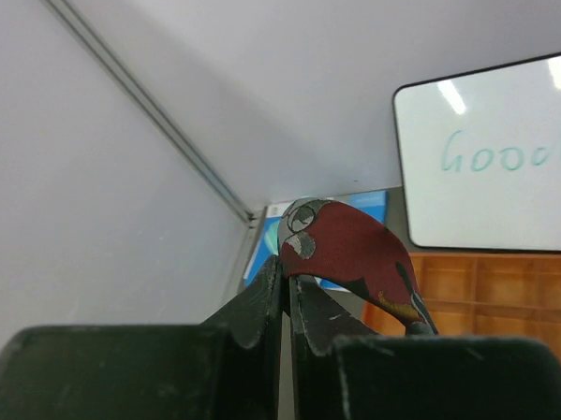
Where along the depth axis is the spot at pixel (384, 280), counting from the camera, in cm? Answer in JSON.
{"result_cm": 13.5}

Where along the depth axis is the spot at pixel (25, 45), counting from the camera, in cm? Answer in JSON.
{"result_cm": 61.5}

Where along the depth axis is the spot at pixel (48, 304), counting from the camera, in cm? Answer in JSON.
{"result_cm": 59.5}

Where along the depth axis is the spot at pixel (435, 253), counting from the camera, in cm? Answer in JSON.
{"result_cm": 66.4}

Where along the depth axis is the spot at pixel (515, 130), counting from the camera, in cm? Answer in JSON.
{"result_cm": 55.0}

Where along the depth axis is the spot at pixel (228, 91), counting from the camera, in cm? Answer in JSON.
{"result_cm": 74.0}

